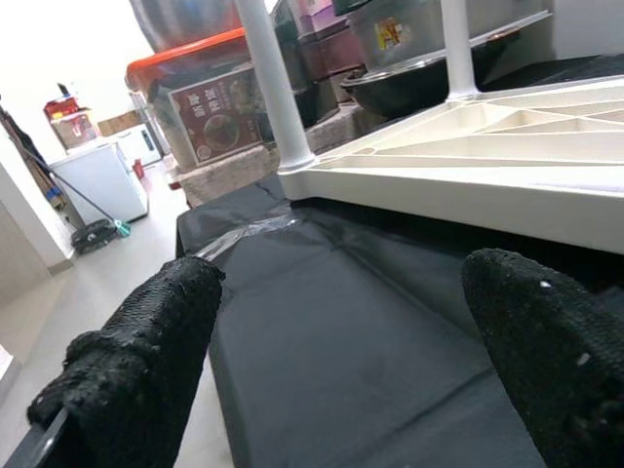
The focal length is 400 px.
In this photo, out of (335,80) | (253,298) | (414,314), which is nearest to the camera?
(414,314)

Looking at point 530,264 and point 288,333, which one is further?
point 288,333

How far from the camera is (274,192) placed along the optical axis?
602 millimetres

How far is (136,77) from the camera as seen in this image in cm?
94.6

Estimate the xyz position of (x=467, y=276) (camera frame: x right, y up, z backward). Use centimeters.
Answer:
(3.8, -1.0, -10.0)

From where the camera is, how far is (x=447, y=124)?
562 mm

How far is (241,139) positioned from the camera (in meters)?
1.040

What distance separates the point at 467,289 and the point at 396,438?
118mm

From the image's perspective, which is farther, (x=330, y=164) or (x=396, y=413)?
(x=330, y=164)

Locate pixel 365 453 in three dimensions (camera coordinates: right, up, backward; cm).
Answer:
(2.2, -10.1, -18.4)

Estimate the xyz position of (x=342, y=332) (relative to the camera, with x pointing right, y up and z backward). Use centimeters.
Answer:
(1.7, -6.5, -26.6)

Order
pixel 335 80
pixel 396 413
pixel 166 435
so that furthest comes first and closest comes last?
pixel 335 80
pixel 396 413
pixel 166 435

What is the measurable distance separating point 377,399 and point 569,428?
0.155m

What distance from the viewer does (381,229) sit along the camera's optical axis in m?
0.380

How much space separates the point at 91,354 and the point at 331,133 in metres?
1.063

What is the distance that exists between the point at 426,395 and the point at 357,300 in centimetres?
9.9

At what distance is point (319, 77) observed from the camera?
3.687 feet

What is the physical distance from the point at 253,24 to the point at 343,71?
0.756 m

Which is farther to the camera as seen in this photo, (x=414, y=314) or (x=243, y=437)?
(x=414, y=314)

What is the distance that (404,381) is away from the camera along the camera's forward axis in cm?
21.4

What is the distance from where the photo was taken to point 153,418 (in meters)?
0.065

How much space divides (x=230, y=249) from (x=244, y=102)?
664 millimetres

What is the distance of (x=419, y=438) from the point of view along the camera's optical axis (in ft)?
0.601
